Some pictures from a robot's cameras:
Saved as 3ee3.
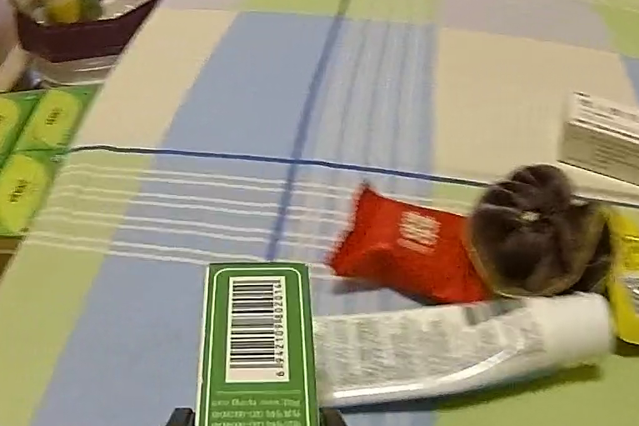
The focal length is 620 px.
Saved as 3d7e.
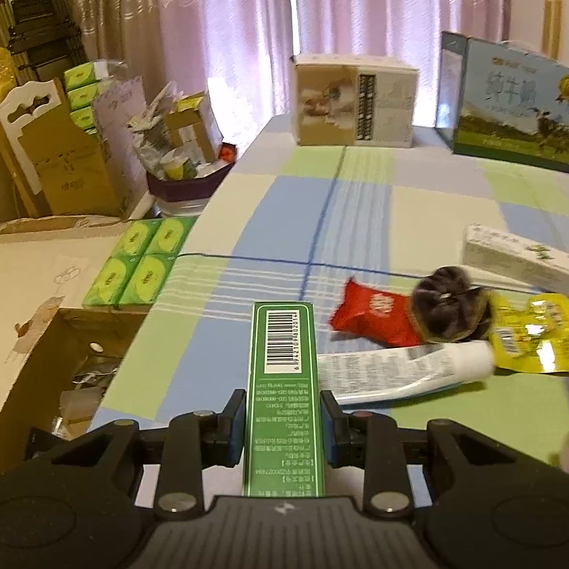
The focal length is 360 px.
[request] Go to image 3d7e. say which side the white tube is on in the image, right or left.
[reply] right
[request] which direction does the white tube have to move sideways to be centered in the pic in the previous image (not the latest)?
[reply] left
